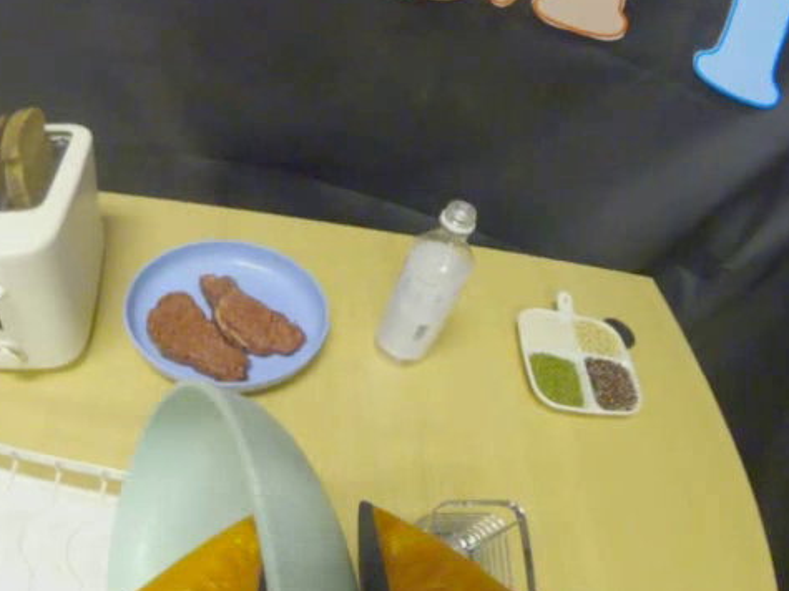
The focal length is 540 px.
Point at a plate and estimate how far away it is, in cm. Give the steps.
Position in the image: (264, 271)
Edge pixels: (125, 316), (328, 316)
Size in the image = 328 - 125 = 203 px
True size ≈ 21.5 cm
Depth = focal length × true size / size in the image = 540 × 21.5 / 203 = 57.2 cm
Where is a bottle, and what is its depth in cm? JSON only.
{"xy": [434, 271], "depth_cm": 48.8}
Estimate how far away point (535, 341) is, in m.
0.621
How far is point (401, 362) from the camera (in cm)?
57.4
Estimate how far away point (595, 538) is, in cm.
44.9
